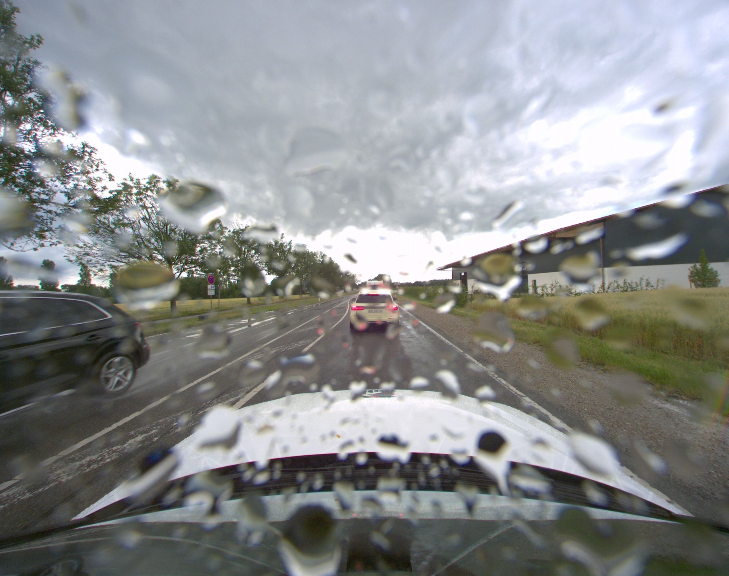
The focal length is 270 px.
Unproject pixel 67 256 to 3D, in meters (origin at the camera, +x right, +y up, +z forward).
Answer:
(-22.88, 2.19, 20.62)

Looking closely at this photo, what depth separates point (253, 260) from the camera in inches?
1418

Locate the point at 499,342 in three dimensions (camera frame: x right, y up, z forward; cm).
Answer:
(368, -156, 774)

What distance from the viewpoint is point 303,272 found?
63.3 metres

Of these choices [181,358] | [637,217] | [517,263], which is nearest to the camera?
[181,358]

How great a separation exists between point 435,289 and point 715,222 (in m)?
28.6

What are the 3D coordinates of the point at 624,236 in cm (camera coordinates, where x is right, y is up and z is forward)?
(2612, 506, 2791)

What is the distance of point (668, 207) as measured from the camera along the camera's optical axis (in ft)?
91.4

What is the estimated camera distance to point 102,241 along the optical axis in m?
21.6

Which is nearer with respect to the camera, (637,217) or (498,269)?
(637,217)

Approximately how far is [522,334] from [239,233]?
126 ft

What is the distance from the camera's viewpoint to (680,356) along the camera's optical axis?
244 inches

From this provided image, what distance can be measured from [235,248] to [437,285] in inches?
1040

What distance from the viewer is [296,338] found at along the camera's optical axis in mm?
8513

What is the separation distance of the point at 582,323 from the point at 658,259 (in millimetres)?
28747

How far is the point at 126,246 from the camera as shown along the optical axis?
2113 cm

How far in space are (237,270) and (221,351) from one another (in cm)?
3101

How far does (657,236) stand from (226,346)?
39.7 m

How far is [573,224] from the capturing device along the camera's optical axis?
2701cm

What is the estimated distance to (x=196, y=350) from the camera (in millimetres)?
6261

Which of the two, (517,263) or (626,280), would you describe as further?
(517,263)

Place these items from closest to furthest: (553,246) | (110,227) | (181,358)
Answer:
(181,358) < (110,227) < (553,246)

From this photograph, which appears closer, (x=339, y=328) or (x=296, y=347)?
(x=296, y=347)
